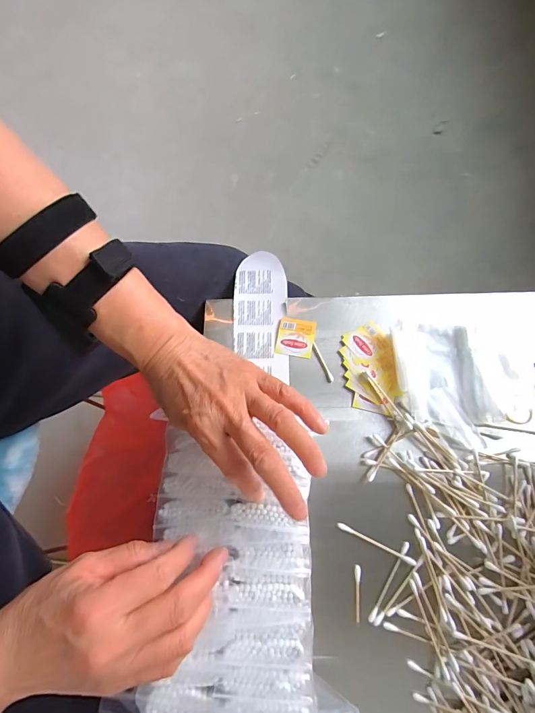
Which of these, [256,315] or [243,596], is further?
[256,315]

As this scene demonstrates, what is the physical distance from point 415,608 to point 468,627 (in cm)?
4.3

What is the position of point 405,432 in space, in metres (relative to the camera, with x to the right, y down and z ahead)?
(0.141, 0.078, 0.394)

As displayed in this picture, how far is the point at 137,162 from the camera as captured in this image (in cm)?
129.0

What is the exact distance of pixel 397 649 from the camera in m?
0.52

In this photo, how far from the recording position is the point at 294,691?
0.851ft

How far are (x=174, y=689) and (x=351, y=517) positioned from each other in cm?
34.0

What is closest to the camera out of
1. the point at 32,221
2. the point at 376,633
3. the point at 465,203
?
the point at 32,221

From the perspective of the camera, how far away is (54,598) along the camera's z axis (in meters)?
0.23

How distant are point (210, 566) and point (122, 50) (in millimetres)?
1691

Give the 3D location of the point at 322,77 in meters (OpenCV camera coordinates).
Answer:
(0.169, -0.860, 1.182)

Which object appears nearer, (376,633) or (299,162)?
(376,633)

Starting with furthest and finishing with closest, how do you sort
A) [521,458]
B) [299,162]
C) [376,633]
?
[299,162]
[376,633]
[521,458]

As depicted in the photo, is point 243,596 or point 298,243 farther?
point 298,243

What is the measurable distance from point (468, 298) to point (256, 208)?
0.80m

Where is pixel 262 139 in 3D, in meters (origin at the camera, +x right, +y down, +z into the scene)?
(-0.016, -0.682, 1.208)

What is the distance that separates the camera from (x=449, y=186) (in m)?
1.04

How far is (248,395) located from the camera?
267 mm

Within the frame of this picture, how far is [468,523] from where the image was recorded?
351 mm

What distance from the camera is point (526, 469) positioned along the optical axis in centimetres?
36.5

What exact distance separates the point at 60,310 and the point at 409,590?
14.40 inches

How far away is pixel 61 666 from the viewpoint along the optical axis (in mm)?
217

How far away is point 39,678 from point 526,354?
486mm
